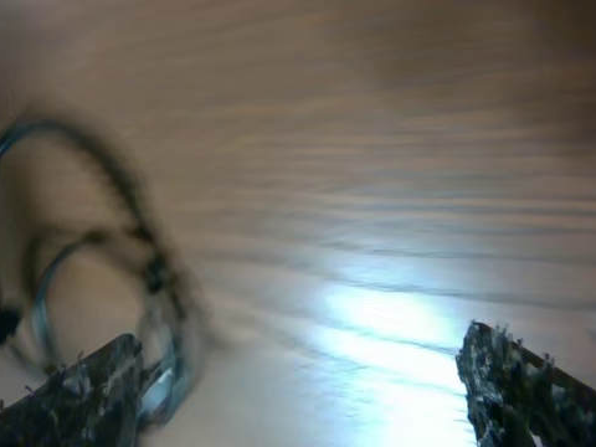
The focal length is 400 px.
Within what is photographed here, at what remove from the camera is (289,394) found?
0.22m

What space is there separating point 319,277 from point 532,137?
10.3cm

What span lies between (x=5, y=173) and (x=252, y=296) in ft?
0.67

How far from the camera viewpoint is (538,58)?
5.23 inches

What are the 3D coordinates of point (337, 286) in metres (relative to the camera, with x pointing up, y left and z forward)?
(-0.029, -0.018, 0.188)

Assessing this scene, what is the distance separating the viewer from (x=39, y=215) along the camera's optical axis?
271 mm

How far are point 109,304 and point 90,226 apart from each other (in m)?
0.05

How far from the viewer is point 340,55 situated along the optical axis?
159mm

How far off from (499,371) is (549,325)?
0.322 feet

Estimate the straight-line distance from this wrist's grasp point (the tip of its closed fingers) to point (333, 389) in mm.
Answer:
123

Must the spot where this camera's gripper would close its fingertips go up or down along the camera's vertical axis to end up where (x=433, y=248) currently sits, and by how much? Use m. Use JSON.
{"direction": "up", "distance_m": 0.024}

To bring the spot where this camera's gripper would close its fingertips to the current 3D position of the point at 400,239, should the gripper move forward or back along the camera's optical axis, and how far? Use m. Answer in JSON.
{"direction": "forward", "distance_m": 0.074}

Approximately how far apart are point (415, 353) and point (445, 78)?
4.55 inches

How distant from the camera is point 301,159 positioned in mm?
178

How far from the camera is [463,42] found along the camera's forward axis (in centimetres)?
14.1

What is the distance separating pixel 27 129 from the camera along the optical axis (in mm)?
252

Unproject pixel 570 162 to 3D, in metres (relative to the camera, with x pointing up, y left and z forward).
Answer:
(0.021, -0.092, 0.137)

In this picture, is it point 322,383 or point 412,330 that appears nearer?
point 412,330

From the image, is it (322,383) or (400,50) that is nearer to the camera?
(400,50)

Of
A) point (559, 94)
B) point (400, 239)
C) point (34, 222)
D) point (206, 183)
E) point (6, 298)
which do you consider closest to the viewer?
point (559, 94)

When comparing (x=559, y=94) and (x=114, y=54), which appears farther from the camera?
(x=114, y=54)

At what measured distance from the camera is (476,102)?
0.472 feet

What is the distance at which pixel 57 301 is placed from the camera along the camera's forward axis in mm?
289

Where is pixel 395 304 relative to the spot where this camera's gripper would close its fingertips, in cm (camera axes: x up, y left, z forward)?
(-0.1, -4.5, 8.3)

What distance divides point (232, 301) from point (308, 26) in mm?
140

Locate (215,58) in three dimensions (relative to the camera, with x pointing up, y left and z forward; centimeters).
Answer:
(7.5, 3.8, 18.3)

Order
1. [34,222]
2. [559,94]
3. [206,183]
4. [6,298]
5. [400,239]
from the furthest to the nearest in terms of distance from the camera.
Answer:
[6,298], [34,222], [206,183], [400,239], [559,94]
